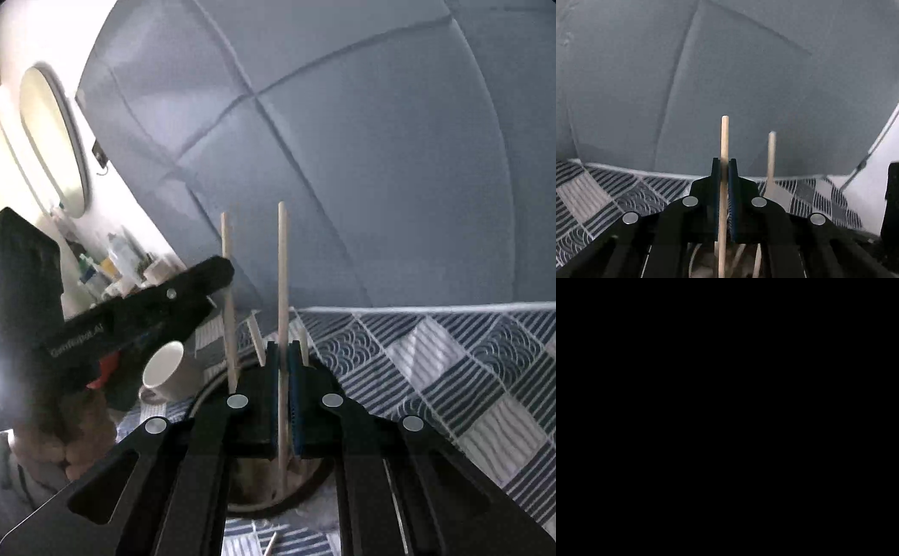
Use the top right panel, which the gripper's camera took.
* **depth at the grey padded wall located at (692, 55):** 22.3 cm
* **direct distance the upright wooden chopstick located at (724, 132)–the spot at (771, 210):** 7.1 cm
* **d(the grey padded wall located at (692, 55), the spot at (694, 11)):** 5.8 cm
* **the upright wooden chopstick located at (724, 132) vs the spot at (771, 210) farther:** the upright wooden chopstick located at (724, 132)
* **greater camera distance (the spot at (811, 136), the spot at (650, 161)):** the spot at (811, 136)
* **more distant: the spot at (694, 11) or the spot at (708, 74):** the spot at (708, 74)
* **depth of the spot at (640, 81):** 22.5 cm
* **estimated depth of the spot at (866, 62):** 32.7 cm
